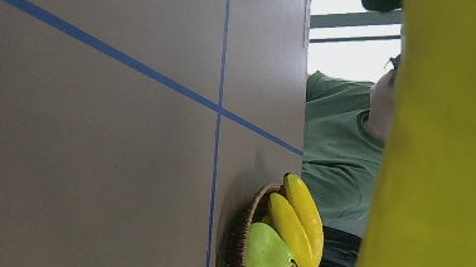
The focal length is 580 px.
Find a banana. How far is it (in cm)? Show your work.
Location: (299, 193)
Edges: (290, 173), (322, 250)
Span in the image = sqrt((322 - 290)^2 + (250 - 173)^2) = 83 px
Actual span ≈ 13.2 cm
Distance from the camera = focal length * actual span / span in the image = 580 * 13.2 / 83 = 92.2 cm
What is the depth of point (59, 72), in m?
0.51
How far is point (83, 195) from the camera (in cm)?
53.8
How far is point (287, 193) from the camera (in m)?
0.93
